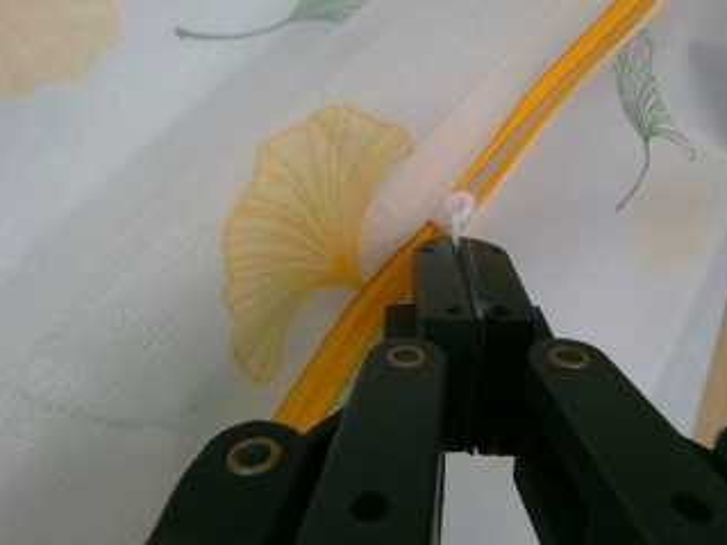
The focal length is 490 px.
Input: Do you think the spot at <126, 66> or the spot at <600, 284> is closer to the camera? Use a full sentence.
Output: Between the spot at <126, 66> and the spot at <600, 284>, the one that comes first in depth is the spot at <126, 66>.
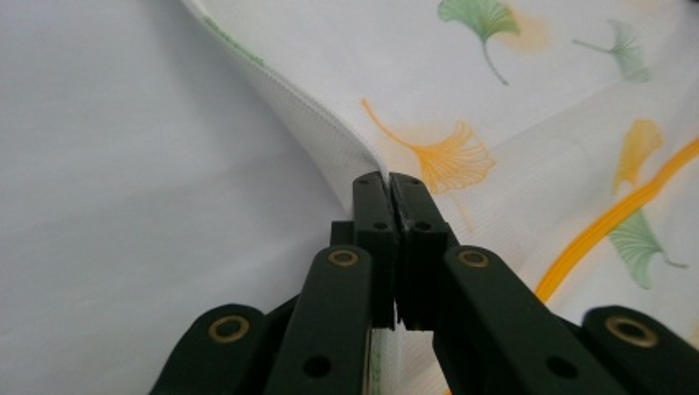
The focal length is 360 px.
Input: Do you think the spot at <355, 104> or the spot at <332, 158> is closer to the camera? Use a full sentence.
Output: Between the spot at <355, 104> and the spot at <332, 158>, the one that comes first in depth is the spot at <332, 158>.
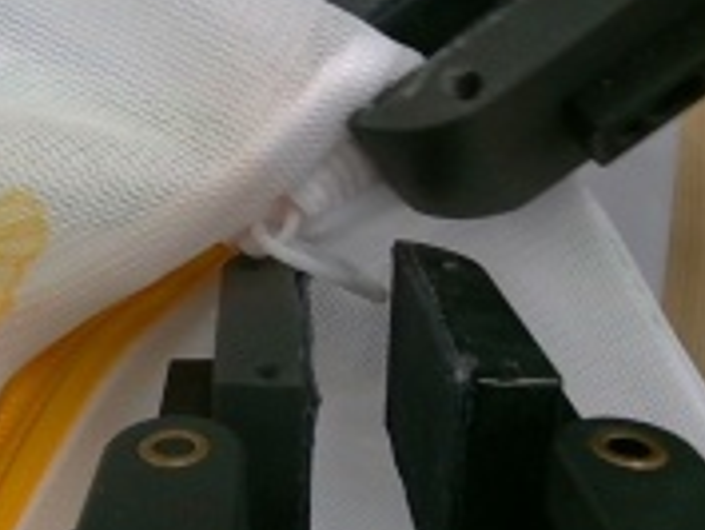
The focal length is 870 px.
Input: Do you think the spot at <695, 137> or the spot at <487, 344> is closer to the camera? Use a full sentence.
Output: Between the spot at <695, 137> and the spot at <487, 344>, the one that comes first in depth is the spot at <487, 344>.
